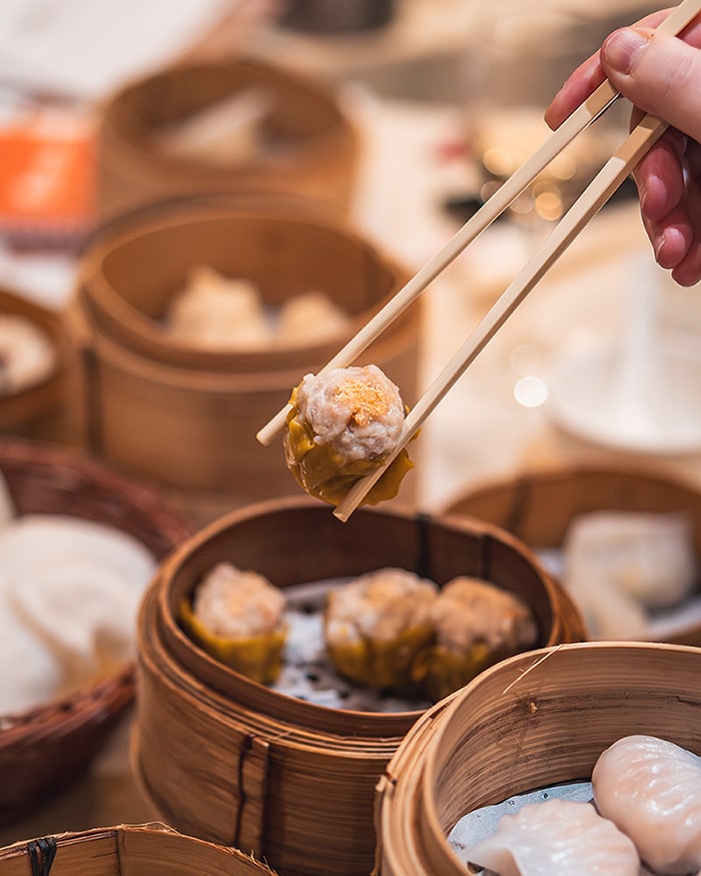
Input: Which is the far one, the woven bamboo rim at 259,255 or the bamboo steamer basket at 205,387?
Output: Of the pair the woven bamboo rim at 259,255 and the bamboo steamer basket at 205,387, the one farther out is the woven bamboo rim.
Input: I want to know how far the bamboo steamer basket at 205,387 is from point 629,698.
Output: The Euclidean distance from the bamboo steamer basket at 205,387 to point 629,698 measures 293 mm.
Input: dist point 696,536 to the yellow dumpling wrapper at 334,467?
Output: The distance from point 696,536 to the yellow dumpling wrapper at 334,467 is 316 mm.
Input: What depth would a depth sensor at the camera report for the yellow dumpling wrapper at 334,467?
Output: From the viewpoint of this photo, the yellow dumpling wrapper at 334,467 is 488 mm away.
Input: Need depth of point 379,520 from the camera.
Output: The image puts point 379,520 at a depth of 623 mm.
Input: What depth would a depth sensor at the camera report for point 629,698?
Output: Point 629,698 has a depth from the camera of 497 mm.
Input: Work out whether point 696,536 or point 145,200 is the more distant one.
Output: Depth comparison of point 696,536 and point 145,200: the farther is point 145,200.
